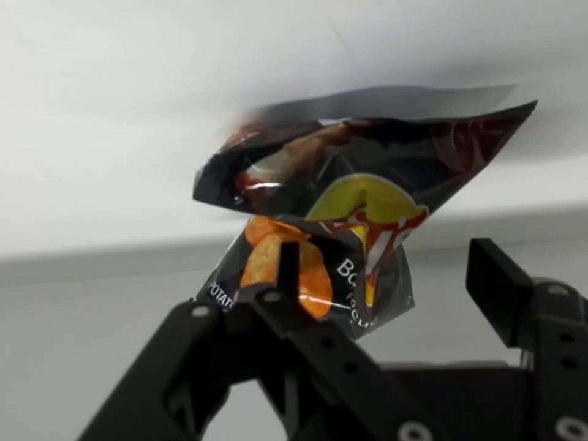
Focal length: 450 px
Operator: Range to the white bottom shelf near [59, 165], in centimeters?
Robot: 21.3
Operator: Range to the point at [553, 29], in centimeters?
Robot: 14.2
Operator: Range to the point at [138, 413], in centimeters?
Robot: 8.3
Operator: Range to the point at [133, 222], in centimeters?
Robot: 28.0
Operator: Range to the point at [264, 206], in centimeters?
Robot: 15.8
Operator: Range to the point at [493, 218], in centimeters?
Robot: 29.2
